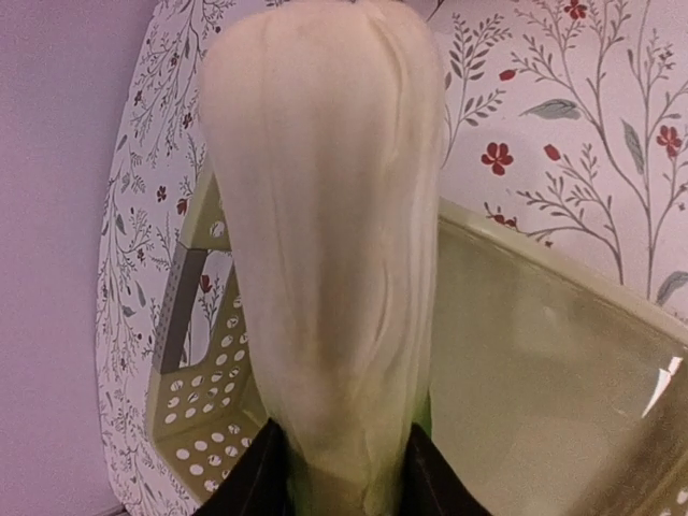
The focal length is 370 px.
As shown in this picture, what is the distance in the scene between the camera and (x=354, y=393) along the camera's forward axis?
0.240ft

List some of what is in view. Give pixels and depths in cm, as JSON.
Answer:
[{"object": "bok choy", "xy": [323, 237], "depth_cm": 7.1}, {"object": "basket", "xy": [204, 419], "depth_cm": 23.3}]

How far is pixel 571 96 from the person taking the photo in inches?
5.96

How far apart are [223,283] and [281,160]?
0.222 meters

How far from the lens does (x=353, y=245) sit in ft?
0.232

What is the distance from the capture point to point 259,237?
7.3cm

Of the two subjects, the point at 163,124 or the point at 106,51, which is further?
the point at 106,51

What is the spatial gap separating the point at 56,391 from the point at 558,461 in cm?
55.4

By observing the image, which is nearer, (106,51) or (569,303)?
(569,303)

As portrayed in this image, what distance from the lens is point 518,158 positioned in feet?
0.550

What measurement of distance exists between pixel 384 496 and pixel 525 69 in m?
0.201

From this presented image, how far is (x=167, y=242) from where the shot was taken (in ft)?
1.027

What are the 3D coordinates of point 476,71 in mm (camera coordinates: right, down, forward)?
(75, -101, 177)

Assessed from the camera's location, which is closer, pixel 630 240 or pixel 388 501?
pixel 388 501

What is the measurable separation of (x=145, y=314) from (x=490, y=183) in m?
0.334

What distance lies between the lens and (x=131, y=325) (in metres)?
0.354

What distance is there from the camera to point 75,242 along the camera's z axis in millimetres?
376

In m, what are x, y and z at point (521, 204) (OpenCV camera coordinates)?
(0.091, -0.024, 0.168)
